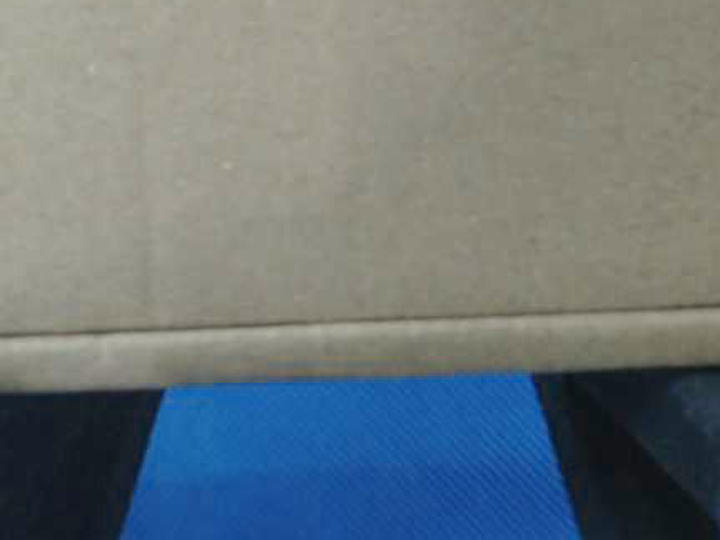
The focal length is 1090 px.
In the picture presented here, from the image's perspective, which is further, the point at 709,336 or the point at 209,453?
the point at 209,453

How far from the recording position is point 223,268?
91 mm

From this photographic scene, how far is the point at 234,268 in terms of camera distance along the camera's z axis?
0.299ft

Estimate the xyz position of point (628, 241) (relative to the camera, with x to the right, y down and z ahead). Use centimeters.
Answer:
(2.2, -0.2, 9.1)

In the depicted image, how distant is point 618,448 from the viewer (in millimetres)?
129

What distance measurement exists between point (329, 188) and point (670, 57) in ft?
0.093

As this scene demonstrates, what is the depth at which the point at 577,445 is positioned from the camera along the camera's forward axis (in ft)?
0.438

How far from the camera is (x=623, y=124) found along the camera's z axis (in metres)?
0.086

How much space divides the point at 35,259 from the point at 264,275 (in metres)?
0.019

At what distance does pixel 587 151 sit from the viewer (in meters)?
0.087

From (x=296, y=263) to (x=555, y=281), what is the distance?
22 mm

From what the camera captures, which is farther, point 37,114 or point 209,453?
point 209,453

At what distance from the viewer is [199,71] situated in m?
0.083

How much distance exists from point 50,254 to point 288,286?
0.020 meters

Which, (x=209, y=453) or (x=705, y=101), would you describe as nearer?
(x=705, y=101)

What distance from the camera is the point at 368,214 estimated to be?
89mm

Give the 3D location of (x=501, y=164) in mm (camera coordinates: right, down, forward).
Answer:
(11, -8, 87)

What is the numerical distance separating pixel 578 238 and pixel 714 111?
15 millimetres

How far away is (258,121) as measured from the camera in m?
0.085

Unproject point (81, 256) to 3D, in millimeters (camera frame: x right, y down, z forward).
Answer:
(-23, -1, 91)
